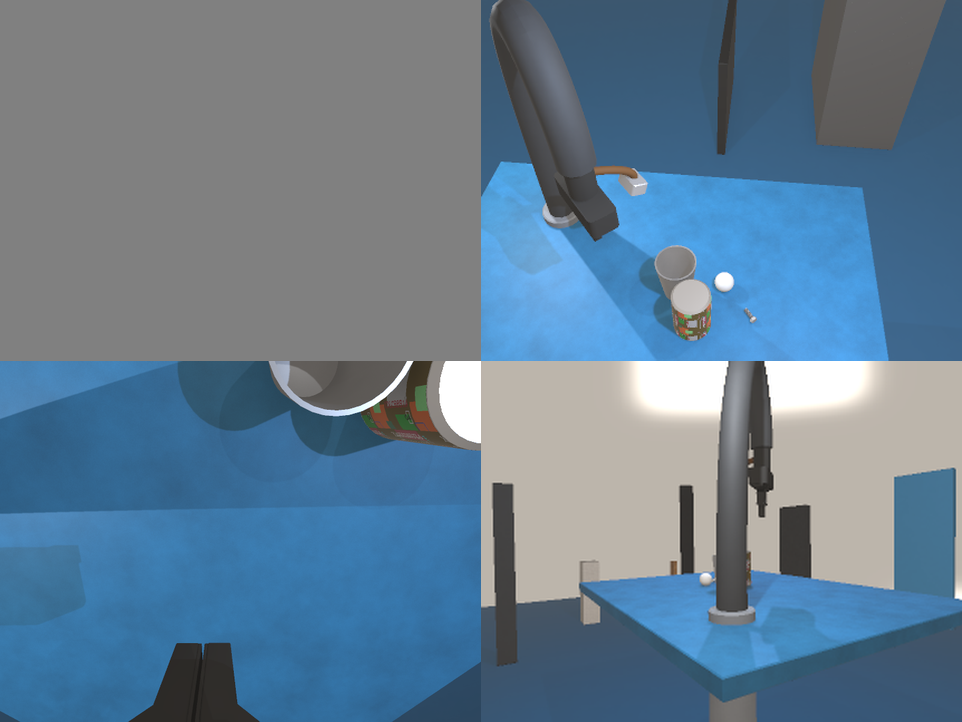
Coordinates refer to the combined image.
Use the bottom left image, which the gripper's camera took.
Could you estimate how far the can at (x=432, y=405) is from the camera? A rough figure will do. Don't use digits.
one hundred seventy millimetres
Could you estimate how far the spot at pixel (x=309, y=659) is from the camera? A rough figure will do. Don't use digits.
three hundred sixty-six millimetres
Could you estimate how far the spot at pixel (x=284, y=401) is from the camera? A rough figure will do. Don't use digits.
two hundred sixty-seven millimetres
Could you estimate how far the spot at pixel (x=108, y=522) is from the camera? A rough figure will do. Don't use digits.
three hundred four millimetres
